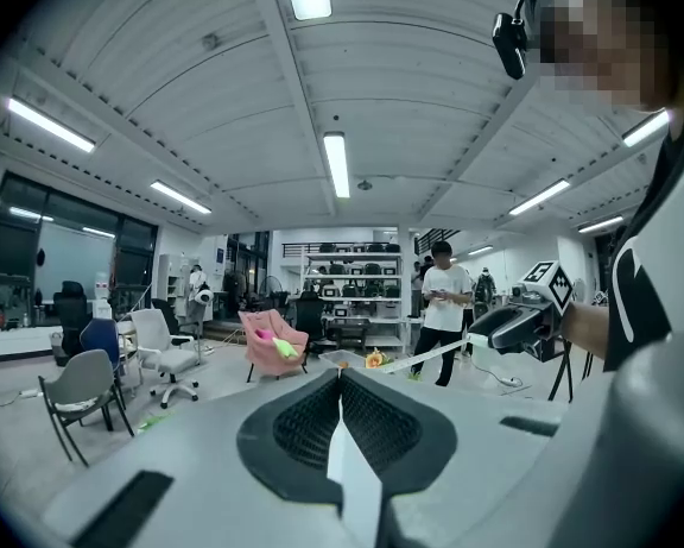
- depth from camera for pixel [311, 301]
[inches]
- Approximately 125.2 in.
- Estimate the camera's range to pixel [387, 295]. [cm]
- Approximately 342.1 cm.
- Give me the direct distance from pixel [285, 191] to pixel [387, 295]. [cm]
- Approximately 275.3 cm.
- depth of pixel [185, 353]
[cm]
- Approximately 143.9 cm.
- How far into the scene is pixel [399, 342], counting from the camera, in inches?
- Approximately 129.4 in.
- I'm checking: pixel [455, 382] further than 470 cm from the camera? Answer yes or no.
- No.
